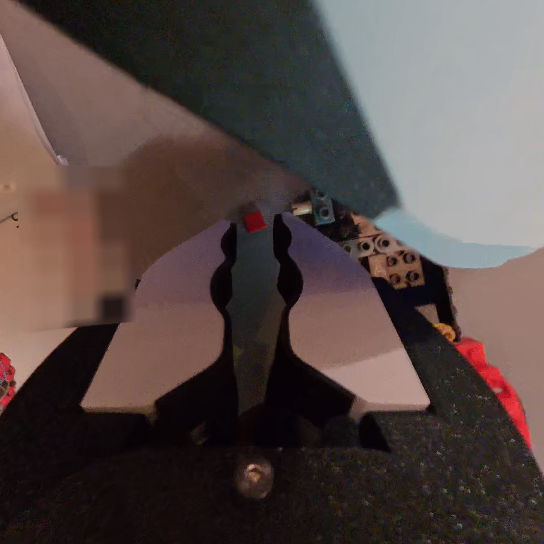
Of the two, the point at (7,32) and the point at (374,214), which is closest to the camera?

The point at (374,214)

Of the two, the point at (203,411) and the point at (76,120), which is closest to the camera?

The point at (203,411)

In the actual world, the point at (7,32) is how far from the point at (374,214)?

Roughly 8.3 inches

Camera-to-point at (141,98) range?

Roughly 5.9 inches

